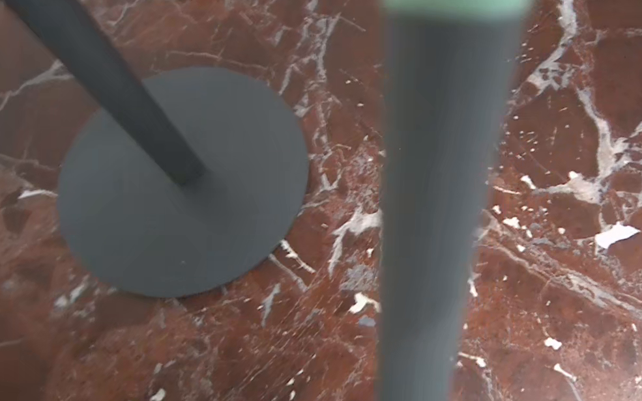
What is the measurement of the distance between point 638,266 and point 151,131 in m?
0.27

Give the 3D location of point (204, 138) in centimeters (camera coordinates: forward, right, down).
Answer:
(28.7, -6.6, -3.4)

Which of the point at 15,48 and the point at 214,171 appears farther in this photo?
the point at 15,48

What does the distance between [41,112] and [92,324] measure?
0.14 m

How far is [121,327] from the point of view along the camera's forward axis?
0.827ft

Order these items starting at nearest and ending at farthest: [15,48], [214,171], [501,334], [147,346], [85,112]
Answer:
[501,334] → [147,346] → [214,171] → [85,112] → [15,48]

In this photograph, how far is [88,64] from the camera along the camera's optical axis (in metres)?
0.19

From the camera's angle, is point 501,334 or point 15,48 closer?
point 501,334

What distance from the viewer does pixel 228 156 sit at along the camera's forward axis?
280mm

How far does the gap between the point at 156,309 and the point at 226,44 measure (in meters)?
0.17

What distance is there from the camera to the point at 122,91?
0.684ft

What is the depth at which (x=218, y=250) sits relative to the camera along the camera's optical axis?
10.13 inches

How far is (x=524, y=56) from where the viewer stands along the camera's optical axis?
286 mm

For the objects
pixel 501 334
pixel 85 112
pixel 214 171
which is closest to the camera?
pixel 501 334

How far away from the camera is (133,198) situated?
27.7cm

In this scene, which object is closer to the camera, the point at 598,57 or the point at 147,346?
the point at 147,346

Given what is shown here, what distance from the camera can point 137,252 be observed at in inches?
10.36

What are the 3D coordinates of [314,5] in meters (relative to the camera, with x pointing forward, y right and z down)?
(0.326, -0.001, -0.128)

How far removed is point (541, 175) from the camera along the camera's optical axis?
25.1 cm

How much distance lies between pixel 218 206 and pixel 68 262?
3.25 inches

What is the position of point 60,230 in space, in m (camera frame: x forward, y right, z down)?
(0.276, -0.138, 0.017)

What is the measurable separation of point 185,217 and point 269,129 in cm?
6.8

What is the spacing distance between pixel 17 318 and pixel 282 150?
15.8cm
